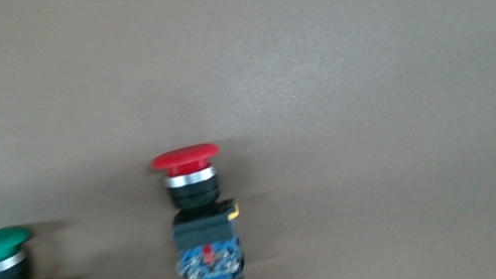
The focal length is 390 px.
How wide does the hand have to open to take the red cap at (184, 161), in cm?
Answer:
Approximately 1.5 cm.
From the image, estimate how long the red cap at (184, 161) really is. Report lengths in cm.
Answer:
Approximately 3.6 cm.
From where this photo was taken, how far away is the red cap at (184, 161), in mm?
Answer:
Approximately 219 mm.
